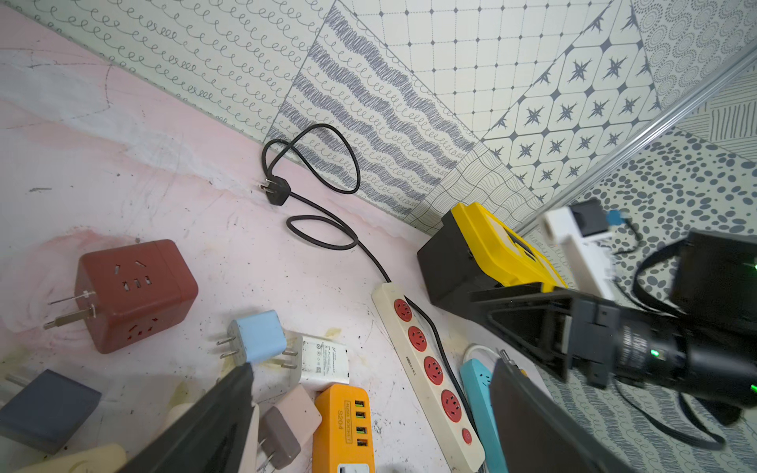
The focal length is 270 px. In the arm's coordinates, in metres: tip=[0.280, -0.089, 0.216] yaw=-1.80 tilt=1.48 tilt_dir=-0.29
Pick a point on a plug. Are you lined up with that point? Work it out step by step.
Plug: at (256, 339)
Going straight down, the gripper lands: below the image
Error right in the image ≈ -0.017 m
Error up in the image ≈ 0.107 m
Image right, in the arm's axes = (cos(yaw), sin(yaw)) = (cos(-1.80), sin(-1.80)) = (-0.227, -0.974)
Image up, in the arm's axes = (-sin(yaw), cos(yaw)) = (0.974, -0.227)
Move = error right × image right + error up × image up = -0.017 × (-0.227, -0.974) + 0.107 × (0.974, -0.227) = (0.108, -0.008) m
Goal = tip + move = (0.280, -0.089) + (0.108, -0.008) = (0.388, -0.097) m
Length of the move = √(0.108² + (-0.008)²) = 0.108 m
Lined up (within 0.02 m)? 0.108 ≥ 0.02, so no
